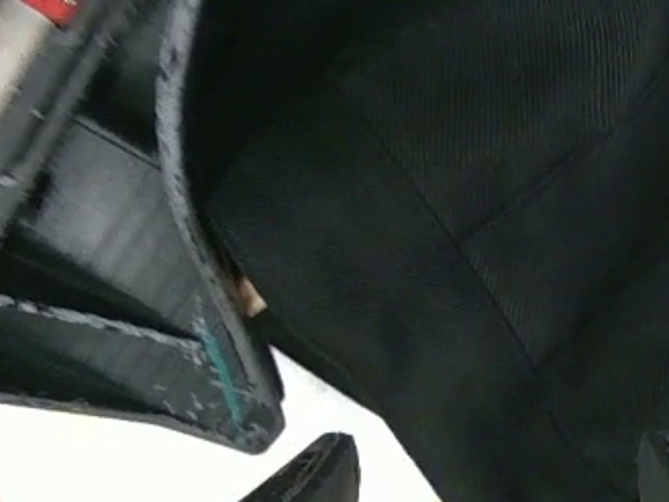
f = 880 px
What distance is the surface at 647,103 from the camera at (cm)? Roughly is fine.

20 centimeters

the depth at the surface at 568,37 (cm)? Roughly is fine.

20 centimeters

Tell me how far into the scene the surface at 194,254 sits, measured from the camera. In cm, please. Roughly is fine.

18 centimeters

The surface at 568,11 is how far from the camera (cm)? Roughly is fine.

20 centimeters

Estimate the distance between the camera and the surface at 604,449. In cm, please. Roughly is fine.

21 centimeters

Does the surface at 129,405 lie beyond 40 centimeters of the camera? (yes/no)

No

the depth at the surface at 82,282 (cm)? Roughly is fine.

19 centimeters

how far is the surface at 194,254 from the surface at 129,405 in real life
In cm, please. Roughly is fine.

4 centimeters

